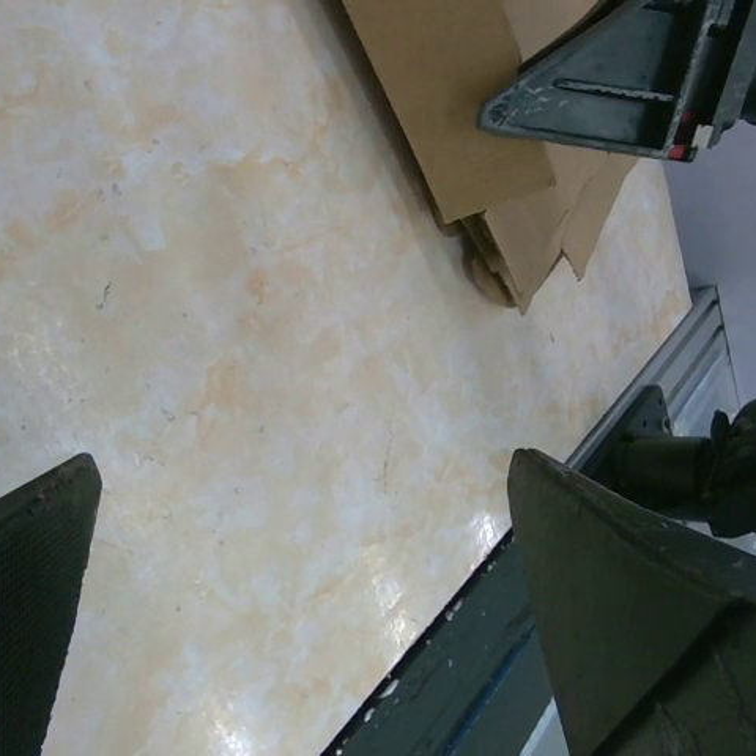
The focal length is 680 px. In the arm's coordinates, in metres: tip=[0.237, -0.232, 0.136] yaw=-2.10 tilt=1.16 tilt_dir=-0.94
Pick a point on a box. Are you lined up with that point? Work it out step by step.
Box: pixel (451, 59)
Where the gripper would land if it went straight down: (73, 466)
Gap right in the picture ~ 0.145 m
Gap up in the picture ~ 0.188 m
Picture right, in the arm's axes = (cos(yaw), sin(yaw)) = (cos(-2.10), sin(-2.10)) = (-0.505, -0.863)
Picture up, in the arm's axes = (-sin(yaw), cos(yaw)) = (0.863, -0.505)
Move = gap right * picture right + gap up * picture up = 0.145 * (-0.505, -0.863) + 0.188 * (0.863, -0.505) = (0.089, -0.220) m
Target = tip + move = (0.237, -0.232) + (0.089, -0.220) = (0.326, -0.452) m
Distance to move = sqrt(0.089**2 + (-0.220)**2) = 0.237 m
Lined up (within 0.02 m)? 0.237 >= 0.02, so no
